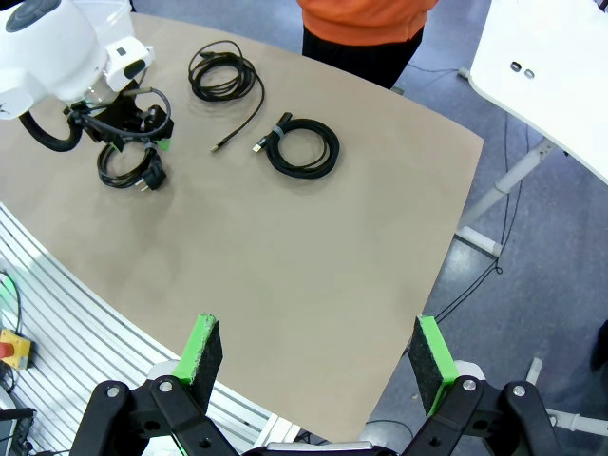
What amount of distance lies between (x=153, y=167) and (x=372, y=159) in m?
0.375

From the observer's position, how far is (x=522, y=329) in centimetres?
132.3

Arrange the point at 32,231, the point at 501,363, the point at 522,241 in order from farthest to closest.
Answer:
the point at 522,241, the point at 501,363, the point at 32,231

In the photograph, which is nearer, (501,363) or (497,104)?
(497,104)

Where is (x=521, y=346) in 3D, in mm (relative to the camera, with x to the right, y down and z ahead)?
(978, 499, 1301)

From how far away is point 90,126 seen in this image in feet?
1.310

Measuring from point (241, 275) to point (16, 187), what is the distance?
57.4 centimetres

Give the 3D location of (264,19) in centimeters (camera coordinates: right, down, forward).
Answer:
(-26.2, -139.5, 191.5)

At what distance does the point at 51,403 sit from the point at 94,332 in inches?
8.93

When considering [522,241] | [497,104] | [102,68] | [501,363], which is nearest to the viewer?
[102,68]

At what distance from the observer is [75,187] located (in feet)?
1.857

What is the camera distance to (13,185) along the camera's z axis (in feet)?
1.877

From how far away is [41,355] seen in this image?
604mm

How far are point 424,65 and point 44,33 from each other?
1975 millimetres

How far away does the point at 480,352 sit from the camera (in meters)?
1.305

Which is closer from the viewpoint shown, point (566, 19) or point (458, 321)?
point (566, 19)

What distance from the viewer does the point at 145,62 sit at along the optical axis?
37.5 centimetres

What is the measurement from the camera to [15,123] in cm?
62.6

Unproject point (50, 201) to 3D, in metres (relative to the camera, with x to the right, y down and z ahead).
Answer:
(-0.509, -0.069, 0.558)

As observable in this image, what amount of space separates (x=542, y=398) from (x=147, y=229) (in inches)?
67.99

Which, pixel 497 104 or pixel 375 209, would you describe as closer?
pixel 375 209

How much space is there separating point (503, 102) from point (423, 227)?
1.310 feet

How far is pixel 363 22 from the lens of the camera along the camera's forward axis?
24.01 inches
